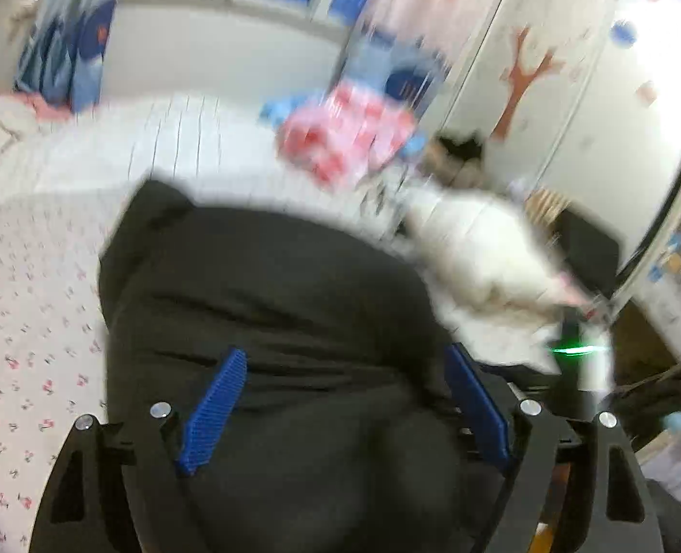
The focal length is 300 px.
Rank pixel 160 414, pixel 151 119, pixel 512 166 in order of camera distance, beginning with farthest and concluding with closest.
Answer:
pixel 512 166
pixel 151 119
pixel 160 414

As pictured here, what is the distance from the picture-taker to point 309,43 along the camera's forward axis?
0.860 m

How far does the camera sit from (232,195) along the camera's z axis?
530 millimetres

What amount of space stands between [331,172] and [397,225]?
0.674 feet

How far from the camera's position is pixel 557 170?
1.017 metres

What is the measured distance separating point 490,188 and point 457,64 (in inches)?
38.14

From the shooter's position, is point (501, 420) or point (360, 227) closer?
point (501, 420)

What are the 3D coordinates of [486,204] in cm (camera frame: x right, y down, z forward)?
(32.8, -16.1, 59.6)

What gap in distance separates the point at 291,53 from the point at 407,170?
635 millimetres

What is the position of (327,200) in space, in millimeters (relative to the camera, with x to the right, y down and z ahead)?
(-30, -169, 641)

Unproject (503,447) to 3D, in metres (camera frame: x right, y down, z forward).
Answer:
(0.049, 0.052, 0.068)

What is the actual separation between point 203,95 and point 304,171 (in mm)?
489

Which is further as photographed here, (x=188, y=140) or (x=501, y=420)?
(x=188, y=140)

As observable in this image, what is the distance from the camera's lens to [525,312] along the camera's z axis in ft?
1.582

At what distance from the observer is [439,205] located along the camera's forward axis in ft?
2.021

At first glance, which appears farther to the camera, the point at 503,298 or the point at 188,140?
the point at 188,140

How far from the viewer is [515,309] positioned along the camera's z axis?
47.7 centimetres

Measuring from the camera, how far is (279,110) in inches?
31.47

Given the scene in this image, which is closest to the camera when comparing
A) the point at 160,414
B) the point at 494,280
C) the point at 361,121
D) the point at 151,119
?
the point at 160,414

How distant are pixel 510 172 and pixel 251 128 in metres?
1.201

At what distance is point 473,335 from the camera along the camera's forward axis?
438 millimetres

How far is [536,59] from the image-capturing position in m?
0.908

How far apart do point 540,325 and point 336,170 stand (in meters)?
0.583
